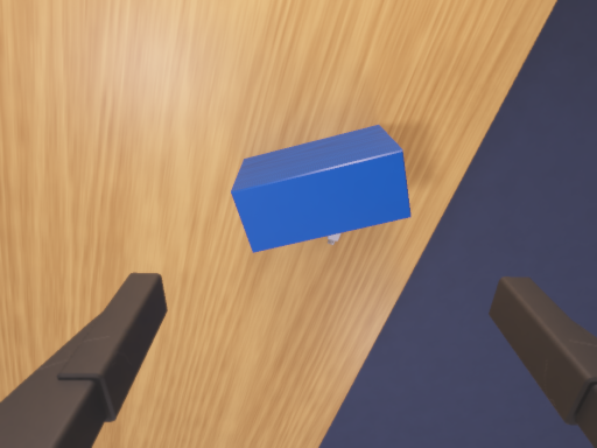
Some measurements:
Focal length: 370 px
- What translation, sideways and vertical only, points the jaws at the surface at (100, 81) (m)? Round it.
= left by 0.19, up by 0.03
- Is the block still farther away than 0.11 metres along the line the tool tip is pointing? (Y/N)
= Y.
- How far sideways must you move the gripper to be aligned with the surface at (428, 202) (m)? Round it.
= right by 0.13
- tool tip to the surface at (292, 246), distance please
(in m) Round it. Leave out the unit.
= 0.32
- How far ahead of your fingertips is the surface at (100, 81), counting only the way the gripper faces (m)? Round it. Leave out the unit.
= 0.28
